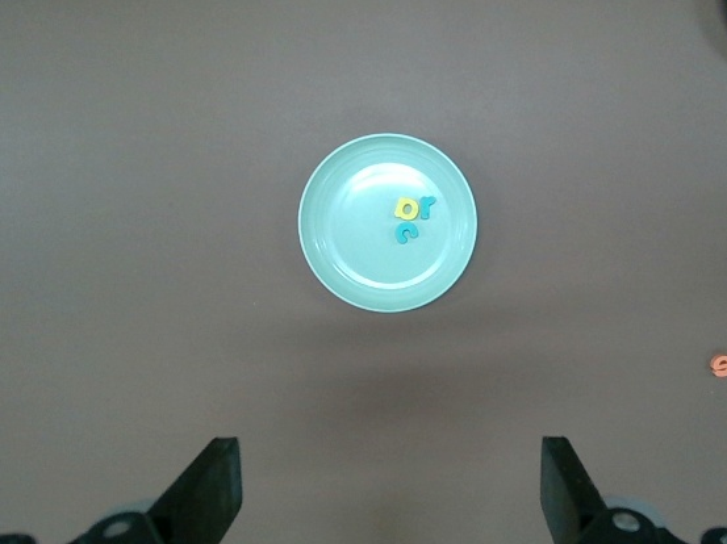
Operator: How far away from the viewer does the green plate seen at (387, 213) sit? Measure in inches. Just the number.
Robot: 23.0
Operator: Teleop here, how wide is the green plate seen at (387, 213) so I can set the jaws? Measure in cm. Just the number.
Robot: 19.7
